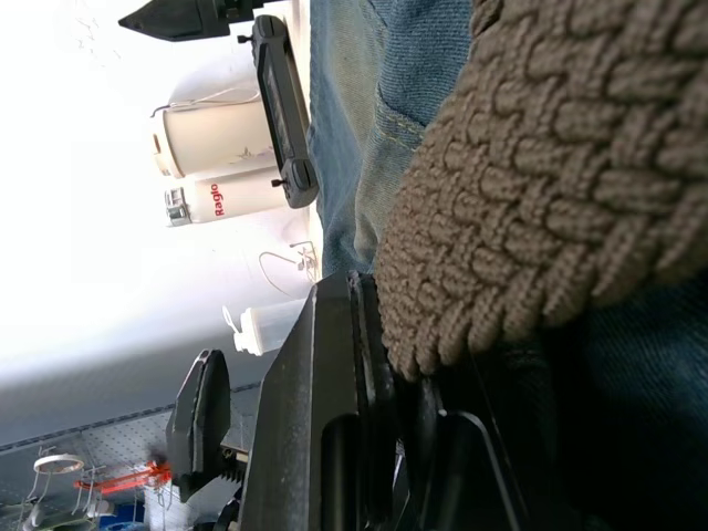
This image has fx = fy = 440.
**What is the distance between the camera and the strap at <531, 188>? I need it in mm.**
55 mm

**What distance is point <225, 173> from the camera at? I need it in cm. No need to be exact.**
65 cm

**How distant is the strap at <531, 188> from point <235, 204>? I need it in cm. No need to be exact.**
63 cm

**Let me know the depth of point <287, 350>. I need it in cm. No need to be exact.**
7 cm

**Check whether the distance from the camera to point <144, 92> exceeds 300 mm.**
yes

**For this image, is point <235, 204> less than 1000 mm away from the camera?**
yes

